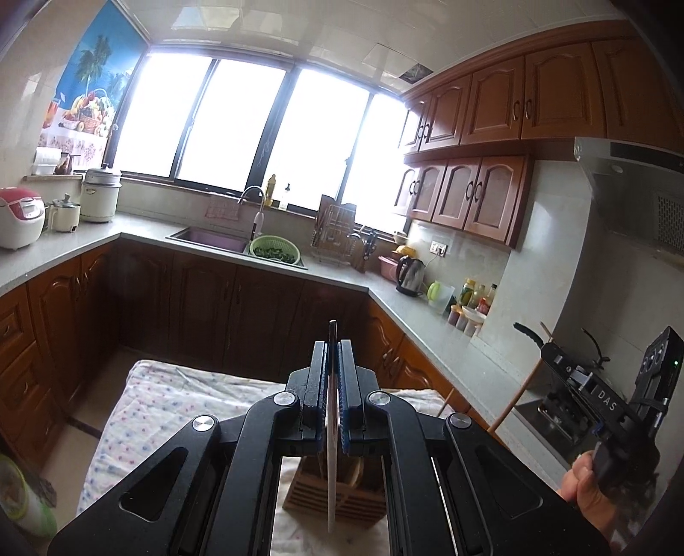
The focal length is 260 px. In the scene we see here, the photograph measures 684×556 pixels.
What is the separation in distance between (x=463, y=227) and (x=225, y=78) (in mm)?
2042

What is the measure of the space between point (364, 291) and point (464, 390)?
85.9cm

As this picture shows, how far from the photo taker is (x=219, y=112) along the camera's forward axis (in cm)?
162.2

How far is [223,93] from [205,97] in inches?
5.89

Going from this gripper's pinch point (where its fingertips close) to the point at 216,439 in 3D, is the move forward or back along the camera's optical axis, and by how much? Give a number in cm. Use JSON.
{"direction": "back", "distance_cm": 6.7}

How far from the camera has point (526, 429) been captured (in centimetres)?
48.0

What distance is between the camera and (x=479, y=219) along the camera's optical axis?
109.8 cm

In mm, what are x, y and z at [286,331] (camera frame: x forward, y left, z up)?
(1451, 239, -282)

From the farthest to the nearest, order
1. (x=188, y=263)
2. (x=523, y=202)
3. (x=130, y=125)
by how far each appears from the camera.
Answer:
(x=130, y=125), (x=188, y=263), (x=523, y=202)

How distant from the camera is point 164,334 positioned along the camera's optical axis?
51.43 inches

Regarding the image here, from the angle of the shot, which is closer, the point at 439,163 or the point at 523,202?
the point at 523,202

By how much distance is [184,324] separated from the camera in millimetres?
1318

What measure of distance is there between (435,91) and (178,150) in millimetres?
1924

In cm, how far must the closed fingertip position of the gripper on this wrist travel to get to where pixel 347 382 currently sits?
3.8

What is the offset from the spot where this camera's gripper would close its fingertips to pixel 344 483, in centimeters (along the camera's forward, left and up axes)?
(12.5, -1.9, -21.5)

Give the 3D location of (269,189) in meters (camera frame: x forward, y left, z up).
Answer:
(1.713, 0.411, 0.629)

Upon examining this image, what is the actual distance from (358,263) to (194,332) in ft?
3.78

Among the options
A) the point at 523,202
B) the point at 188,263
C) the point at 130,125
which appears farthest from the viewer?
the point at 130,125

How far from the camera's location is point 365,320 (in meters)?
1.42

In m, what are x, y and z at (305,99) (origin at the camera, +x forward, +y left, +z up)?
(1.738, 0.186, 1.440)

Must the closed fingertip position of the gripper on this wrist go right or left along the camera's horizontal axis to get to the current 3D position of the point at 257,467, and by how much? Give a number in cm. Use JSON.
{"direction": "left", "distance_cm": 1.8}

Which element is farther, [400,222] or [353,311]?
[400,222]

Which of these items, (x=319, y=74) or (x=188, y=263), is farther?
(x=319, y=74)

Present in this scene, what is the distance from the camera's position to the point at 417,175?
1.68 meters

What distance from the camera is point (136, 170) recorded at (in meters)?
1.57

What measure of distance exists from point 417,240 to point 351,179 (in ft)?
2.39

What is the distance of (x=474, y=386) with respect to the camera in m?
0.68
